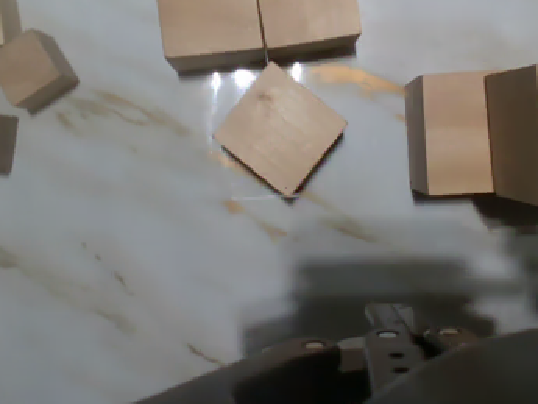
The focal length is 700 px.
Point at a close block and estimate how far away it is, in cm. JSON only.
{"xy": [281, 128], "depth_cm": 34.2}
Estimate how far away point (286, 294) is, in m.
0.39
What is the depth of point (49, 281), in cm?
39.5
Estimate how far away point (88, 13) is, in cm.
39.0
